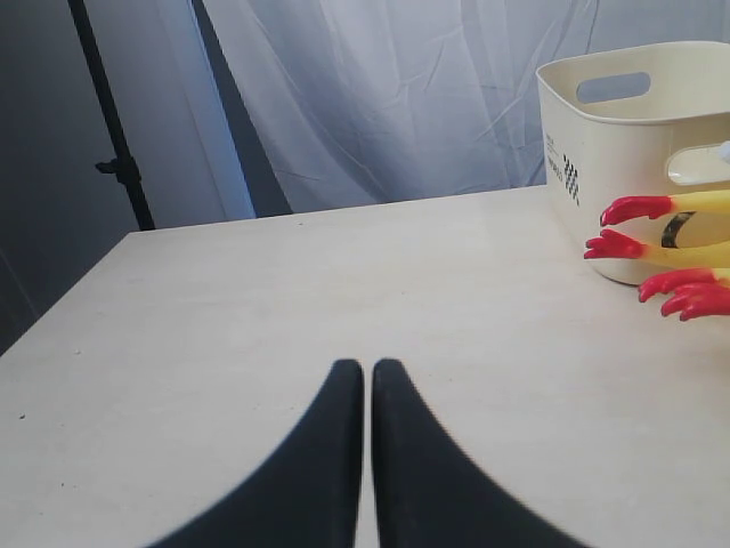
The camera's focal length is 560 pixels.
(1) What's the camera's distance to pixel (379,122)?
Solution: 0.847 m
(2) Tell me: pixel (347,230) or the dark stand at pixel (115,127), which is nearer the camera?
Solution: pixel (347,230)
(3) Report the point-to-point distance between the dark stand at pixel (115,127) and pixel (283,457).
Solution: 0.801 m
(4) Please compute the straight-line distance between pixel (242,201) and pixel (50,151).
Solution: 0.348 m
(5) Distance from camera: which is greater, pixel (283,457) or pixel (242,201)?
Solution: pixel (242,201)
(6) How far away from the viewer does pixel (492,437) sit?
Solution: 0.350 m
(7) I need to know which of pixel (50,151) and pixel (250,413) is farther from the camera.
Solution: pixel (50,151)
